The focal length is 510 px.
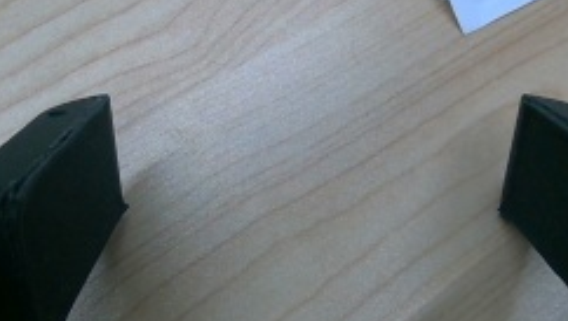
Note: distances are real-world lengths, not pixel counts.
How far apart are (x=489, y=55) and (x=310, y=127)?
4.6 centimetres

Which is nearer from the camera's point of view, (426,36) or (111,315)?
(111,315)

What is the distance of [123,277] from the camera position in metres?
0.100

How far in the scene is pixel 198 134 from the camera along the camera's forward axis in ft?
0.362

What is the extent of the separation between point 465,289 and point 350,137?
0.124ft

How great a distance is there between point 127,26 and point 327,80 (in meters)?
0.049

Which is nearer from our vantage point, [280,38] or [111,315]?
[111,315]

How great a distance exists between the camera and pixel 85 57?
11.8cm

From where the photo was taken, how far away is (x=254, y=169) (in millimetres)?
107

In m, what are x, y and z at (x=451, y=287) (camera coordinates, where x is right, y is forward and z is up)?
(0.032, 0.098, -0.024)

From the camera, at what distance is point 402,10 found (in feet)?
0.402

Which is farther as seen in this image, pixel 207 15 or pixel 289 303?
pixel 207 15

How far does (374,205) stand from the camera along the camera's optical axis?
4.12 inches

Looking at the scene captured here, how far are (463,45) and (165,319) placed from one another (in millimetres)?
89

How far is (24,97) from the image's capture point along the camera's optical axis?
114 millimetres

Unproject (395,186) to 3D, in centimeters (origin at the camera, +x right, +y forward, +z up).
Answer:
(2.3, 10.5, -0.5)

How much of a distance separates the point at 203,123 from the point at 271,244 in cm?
3.1

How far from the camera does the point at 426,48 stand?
4.67 inches

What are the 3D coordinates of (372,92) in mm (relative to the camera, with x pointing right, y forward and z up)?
(20, 114, 15)

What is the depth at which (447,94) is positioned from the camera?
0.372ft

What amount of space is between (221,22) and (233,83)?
0.017 metres
